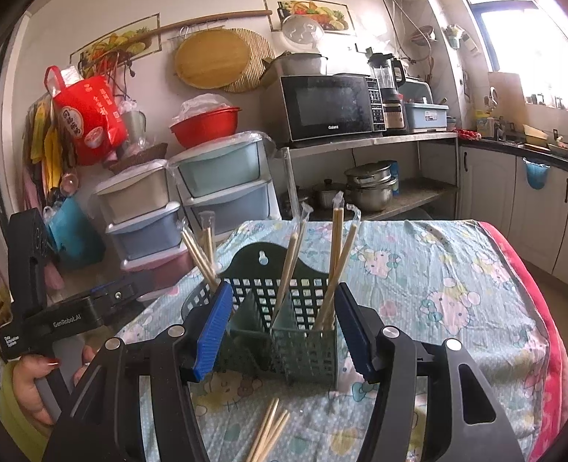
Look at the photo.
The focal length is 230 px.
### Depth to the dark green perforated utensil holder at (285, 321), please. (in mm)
approx. 233 millimeters

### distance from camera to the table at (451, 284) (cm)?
approx. 30.9 centimeters

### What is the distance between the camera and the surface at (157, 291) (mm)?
approx. 816 millimeters

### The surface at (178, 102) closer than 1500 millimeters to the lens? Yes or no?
yes

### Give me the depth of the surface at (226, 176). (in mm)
approx. 770 millimeters

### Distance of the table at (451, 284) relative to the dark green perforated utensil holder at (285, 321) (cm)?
approx. 30.1 centimeters

